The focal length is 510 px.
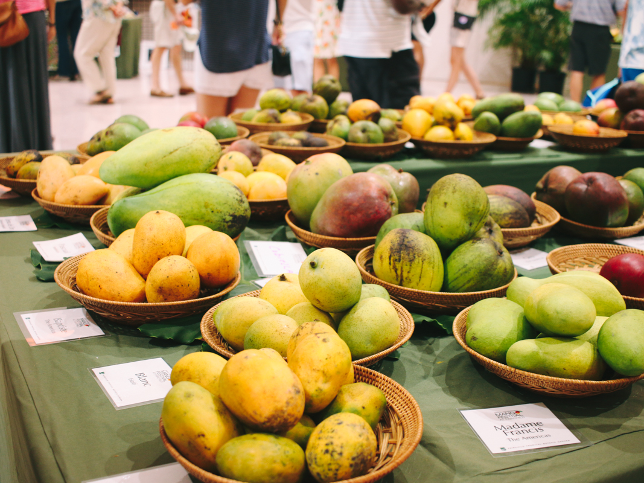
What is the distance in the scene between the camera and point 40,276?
116 cm

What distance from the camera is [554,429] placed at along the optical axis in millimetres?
776

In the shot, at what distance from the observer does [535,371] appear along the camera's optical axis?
2.70ft

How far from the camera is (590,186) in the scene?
159cm

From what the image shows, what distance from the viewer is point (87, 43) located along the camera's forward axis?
19.0 feet

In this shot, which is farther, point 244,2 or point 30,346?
point 244,2

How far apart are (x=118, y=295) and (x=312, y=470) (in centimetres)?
57

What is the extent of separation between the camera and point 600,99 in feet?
11.4

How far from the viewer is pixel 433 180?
216 centimetres

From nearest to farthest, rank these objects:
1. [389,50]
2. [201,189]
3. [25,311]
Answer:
[25,311]
[201,189]
[389,50]

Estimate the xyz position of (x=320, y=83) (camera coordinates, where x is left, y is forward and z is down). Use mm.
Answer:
(6, 2502, -774)

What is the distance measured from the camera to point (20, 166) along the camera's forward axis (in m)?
1.65

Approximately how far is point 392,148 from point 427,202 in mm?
997

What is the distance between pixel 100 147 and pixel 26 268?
62 centimetres

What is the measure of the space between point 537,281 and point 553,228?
88cm

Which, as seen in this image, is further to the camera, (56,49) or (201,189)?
(56,49)

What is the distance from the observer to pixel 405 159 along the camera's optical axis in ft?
7.27

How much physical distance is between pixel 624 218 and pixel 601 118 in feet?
4.29

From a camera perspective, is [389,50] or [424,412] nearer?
[424,412]

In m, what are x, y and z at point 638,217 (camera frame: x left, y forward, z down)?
(-1.04, 1.69, -0.08)

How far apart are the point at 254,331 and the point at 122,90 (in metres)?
7.87

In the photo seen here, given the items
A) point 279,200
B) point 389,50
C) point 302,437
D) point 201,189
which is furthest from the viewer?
point 389,50

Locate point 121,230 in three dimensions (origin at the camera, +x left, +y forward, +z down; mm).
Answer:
(489, 1242, -26)
